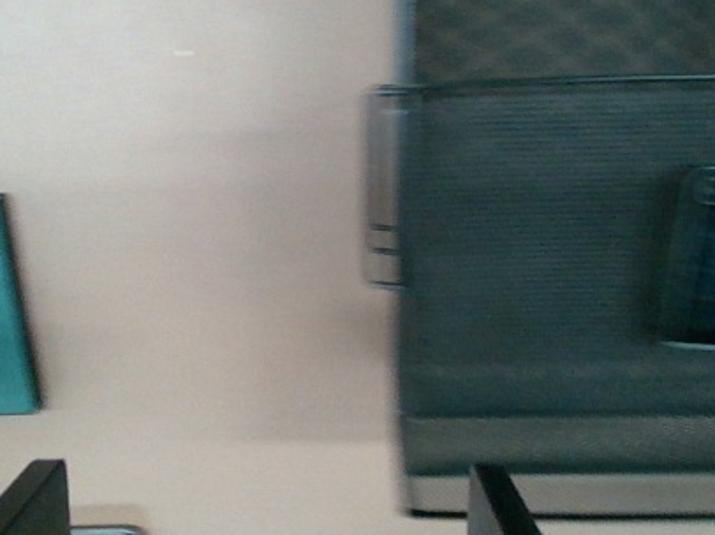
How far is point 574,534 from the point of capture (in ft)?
1.632

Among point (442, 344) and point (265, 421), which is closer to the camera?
point (442, 344)

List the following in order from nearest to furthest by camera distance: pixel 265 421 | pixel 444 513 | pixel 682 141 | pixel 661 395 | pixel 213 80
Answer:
pixel 682 141 → pixel 444 513 → pixel 213 80 → pixel 661 395 → pixel 265 421

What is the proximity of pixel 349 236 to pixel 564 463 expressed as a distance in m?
0.184

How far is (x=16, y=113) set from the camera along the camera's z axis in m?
0.423

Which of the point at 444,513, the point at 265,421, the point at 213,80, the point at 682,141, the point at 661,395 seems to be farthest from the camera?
the point at 265,421

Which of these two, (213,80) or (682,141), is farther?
(213,80)

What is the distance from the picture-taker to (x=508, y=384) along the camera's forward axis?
44.5 cm

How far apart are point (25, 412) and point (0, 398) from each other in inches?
0.77

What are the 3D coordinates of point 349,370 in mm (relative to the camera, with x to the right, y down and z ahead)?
(-6, 69, 466)

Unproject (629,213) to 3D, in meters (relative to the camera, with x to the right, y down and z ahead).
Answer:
(0.124, -0.025, 0.316)

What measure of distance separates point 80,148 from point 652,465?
0.380m

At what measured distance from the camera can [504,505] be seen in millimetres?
132

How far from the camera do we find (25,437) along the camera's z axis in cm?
48.3

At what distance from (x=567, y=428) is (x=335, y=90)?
243 mm

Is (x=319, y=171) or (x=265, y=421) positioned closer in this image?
(x=319, y=171)

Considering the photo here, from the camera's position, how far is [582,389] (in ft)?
1.457

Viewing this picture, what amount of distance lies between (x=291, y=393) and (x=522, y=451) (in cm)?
16.7

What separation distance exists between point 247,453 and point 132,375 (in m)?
0.097

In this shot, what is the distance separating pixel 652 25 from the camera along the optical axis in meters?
0.408

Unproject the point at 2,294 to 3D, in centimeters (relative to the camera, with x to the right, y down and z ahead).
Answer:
(-23.8, 1.8, 44.4)

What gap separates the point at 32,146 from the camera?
429 mm

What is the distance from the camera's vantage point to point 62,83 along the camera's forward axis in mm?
418
